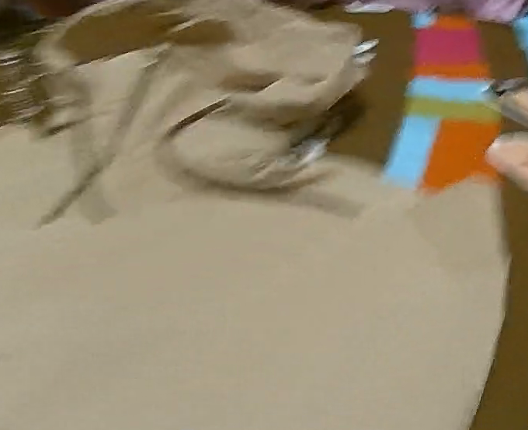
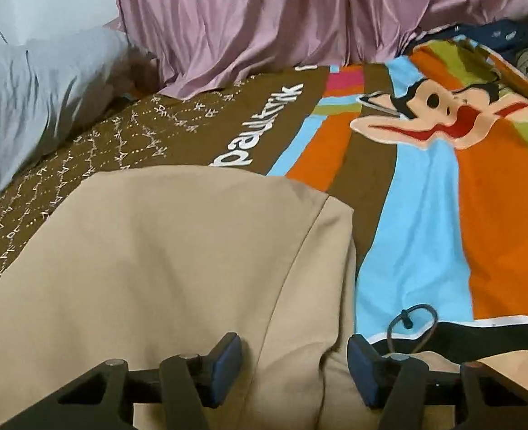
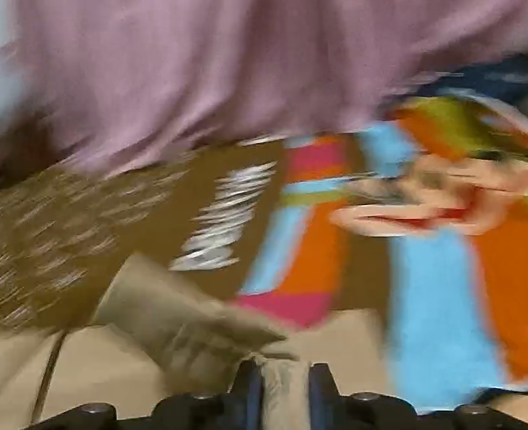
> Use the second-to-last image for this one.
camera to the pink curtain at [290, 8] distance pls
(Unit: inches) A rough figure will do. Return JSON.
{"estimate_in": 38}
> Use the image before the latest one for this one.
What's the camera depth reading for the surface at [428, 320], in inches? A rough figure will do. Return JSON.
{"estimate_in": 7}
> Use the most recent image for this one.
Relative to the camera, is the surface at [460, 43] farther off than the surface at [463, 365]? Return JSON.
{"estimate": true}
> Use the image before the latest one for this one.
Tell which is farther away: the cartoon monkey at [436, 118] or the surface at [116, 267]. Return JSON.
{"estimate": "cartoon monkey at [436, 118]"}
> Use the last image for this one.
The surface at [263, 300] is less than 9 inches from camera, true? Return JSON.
{"estimate": false}
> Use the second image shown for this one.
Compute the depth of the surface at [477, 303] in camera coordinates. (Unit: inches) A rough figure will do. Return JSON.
{"estimate_in": 7}
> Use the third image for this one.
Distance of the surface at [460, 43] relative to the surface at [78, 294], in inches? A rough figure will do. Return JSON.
{"estimate_in": 48}
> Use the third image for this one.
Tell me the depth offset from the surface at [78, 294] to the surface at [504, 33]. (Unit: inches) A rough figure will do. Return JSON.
{"estimate_in": 29}
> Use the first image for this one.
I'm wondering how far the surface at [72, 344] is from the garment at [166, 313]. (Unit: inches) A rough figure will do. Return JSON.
{"estimate_in": 2}
